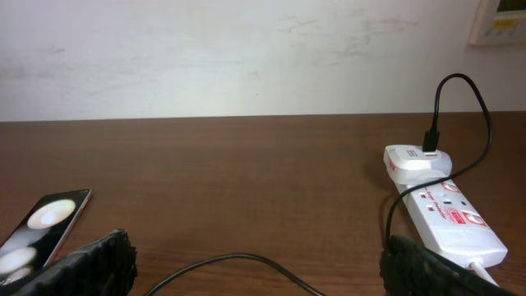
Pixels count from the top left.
Input: Find the offset of the phone seen at (29, 247) from the fingertip point, expressed in the gripper frame. Answer in cm.
Output: left 27.7, down 16.9, forward 16.4
Input: Determine whether the white adapter seen at (457, 234) is within 10 cm of the end-effector fingertips. Return a boolean.
Output: False
